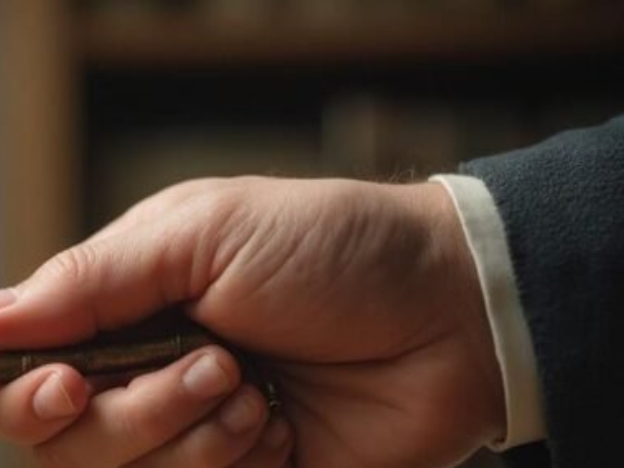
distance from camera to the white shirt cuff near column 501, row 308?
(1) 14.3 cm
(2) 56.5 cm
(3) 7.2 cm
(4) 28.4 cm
2

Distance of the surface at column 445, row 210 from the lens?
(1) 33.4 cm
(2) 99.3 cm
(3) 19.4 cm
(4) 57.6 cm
4

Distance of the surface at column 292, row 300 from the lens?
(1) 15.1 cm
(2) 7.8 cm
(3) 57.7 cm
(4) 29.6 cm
3

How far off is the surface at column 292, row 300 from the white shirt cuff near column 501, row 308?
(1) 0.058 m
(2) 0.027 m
1

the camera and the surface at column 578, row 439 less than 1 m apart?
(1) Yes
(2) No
1

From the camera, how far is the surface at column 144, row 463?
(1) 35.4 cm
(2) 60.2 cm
2

